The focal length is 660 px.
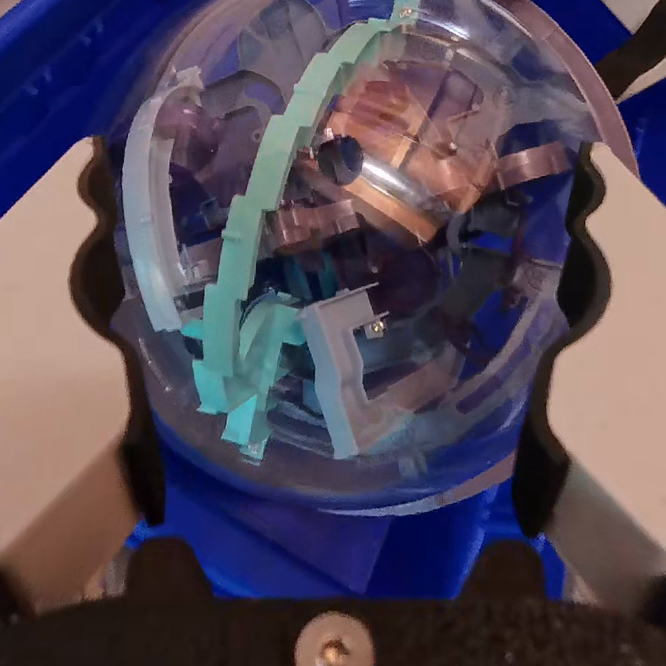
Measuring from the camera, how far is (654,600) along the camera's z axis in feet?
0.222

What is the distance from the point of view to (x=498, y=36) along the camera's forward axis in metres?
0.144

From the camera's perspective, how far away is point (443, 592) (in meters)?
0.236

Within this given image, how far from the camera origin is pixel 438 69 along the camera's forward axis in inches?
5.42

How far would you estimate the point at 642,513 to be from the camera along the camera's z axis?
0.068 m

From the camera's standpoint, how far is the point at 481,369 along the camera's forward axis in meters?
0.148

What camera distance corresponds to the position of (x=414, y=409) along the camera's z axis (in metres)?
0.148

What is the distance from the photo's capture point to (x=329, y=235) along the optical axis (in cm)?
13.1
